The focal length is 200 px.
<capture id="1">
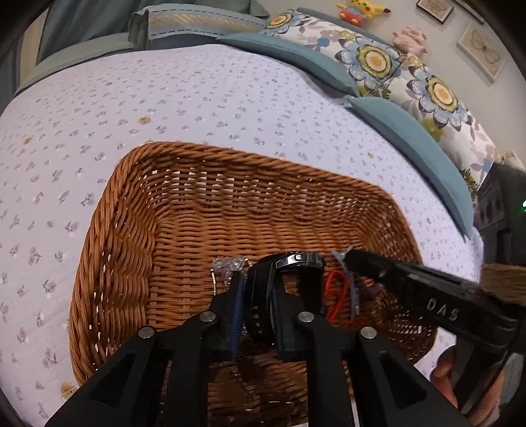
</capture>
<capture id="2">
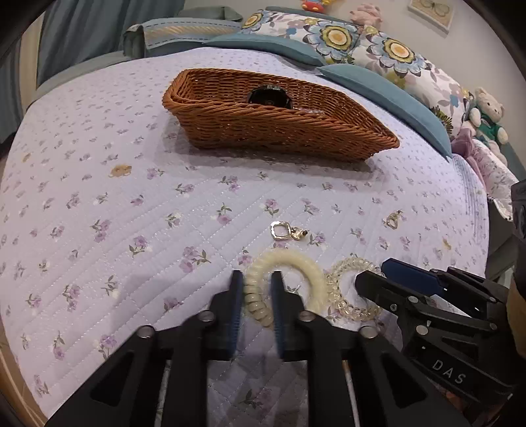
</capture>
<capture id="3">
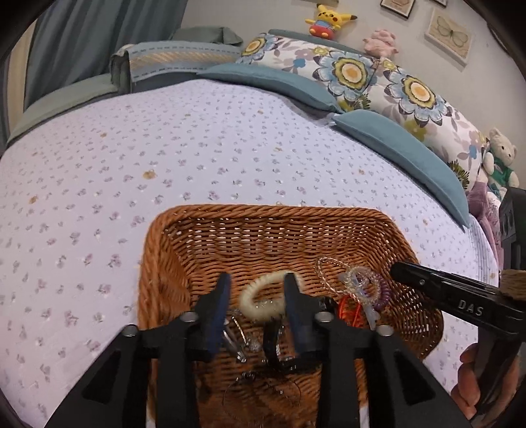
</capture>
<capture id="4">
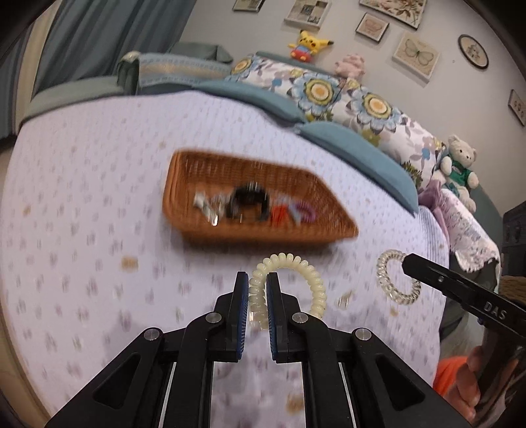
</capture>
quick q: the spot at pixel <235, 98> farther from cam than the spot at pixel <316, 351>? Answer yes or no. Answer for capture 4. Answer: yes
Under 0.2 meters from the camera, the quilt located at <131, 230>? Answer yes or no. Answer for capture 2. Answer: yes
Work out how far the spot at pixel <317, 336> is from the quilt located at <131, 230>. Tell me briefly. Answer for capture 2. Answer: Around 0.128 meters.
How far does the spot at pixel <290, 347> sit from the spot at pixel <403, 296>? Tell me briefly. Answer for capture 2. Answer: It's about 0.082 meters.
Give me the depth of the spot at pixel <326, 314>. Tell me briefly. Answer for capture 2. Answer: About 0.116 meters from the camera.
